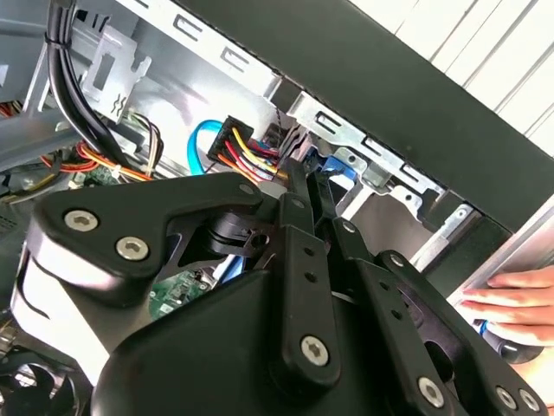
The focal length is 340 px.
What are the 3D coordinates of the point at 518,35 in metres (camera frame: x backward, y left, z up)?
(-0.285, -0.204, 0.143)

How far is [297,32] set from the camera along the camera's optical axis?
5.22 inches

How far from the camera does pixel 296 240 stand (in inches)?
3.64

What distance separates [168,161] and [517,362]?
1.354 feet

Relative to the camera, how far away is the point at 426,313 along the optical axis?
4.00 inches

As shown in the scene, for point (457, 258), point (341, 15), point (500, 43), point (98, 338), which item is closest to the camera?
point (98, 338)

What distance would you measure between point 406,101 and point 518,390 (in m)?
0.105

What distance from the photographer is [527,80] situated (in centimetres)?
29.8

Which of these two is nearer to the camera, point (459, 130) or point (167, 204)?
point (167, 204)

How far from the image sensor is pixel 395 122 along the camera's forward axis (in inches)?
5.66

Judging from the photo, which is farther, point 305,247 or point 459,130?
point 459,130

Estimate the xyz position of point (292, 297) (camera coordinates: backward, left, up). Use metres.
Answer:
(-0.072, -0.003, -0.019)

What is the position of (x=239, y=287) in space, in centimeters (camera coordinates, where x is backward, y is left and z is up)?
(-7.8, 0.8, -1.9)

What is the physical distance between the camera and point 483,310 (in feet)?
1.166

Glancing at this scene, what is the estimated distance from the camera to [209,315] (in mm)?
68

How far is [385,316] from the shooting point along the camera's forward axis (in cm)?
8.0

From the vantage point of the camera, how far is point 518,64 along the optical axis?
0.964 feet

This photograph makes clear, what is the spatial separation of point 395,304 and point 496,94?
0.302m

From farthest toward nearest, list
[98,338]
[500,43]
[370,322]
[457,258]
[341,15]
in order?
[500,43]
[457,258]
[341,15]
[370,322]
[98,338]

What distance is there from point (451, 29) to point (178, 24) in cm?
25.0

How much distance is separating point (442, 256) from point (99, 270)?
0.513 feet

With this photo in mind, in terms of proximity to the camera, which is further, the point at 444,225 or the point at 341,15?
the point at 444,225

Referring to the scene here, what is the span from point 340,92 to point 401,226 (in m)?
0.119
